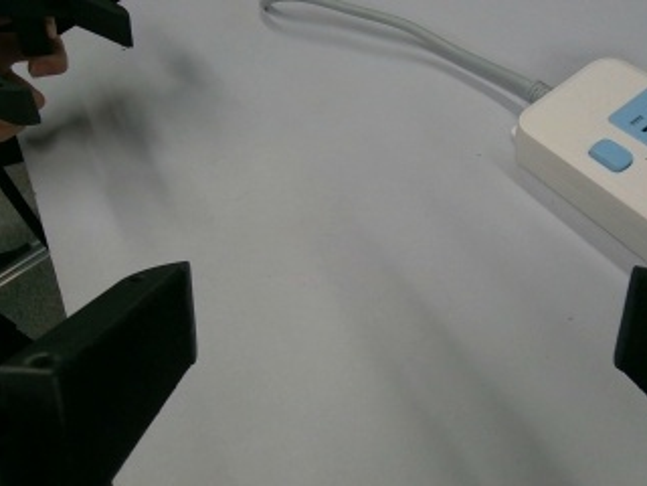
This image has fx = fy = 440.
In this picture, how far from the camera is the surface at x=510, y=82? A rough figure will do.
25 centimeters

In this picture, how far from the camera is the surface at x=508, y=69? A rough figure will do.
26 centimeters

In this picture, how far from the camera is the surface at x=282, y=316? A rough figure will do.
24 centimeters

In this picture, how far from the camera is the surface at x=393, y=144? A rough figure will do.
27 centimeters

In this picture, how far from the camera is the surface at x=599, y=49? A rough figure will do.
26 centimeters

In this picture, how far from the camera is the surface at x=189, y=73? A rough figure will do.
38 centimeters

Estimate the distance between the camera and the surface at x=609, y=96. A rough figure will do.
21 centimeters

